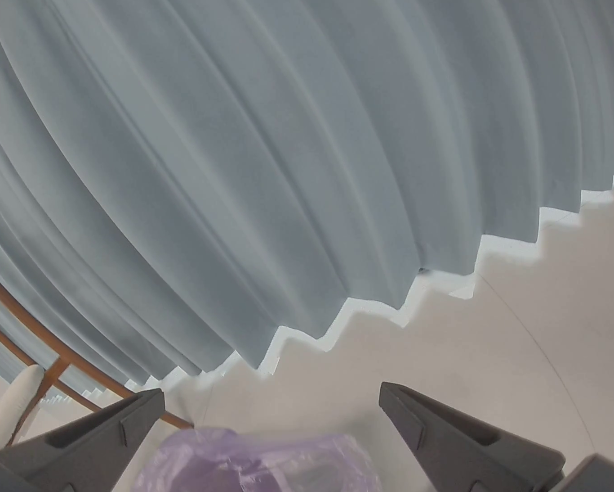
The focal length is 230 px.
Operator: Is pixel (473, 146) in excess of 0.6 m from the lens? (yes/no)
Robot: no
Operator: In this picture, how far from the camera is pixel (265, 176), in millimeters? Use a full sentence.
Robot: Pixel (265, 176) sits 422 mm from the camera.
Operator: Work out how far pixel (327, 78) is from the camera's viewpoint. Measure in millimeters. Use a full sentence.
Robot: Pixel (327, 78) has a depth from the camera of 308 mm.
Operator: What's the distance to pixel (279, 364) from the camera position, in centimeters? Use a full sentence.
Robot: The range from the camera to pixel (279, 364) is 54.4 cm.
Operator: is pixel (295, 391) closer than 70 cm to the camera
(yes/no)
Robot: yes
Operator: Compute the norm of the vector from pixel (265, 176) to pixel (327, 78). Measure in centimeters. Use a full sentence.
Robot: Measured in 3D, the distance from pixel (265, 176) to pixel (327, 78) is 19.5 cm.
